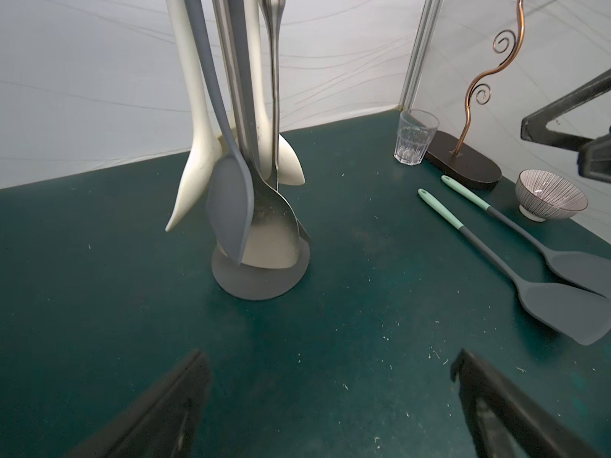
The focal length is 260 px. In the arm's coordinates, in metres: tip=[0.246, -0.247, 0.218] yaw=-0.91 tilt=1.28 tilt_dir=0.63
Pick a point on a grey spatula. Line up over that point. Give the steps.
Grey spatula: at (575, 310)
Where the gripper would land: (309, 450)
Offset right in the picture: about 0.327 m
Offset up in the picture: about 0.126 m
Picture right, in the arm's axes = (cos(yaw), sin(yaw)) = (cos(-0.91), sin(-0.91)) = (0.614, -0.790)
Picture up, in the arm's axes = (-sin(yaw), cos(yaw)) = (0.790, 0.614)
Move = offset right * picture right + offset up * picture up = 0.327 * (0.614, -0.790) + 0.126 * (0.790, 0.614) = (0.300, -0.181) m
New position = tip + move = (0.246, -0.247) + (0.300, -0.181) = (0.546, -0.428) m
Length of the move = sqrt(0.300^2 + (-0.181)^2) = 0.350 m
Lined up before the move (within 0.02 m)? 0.350 >= 0.02, so no
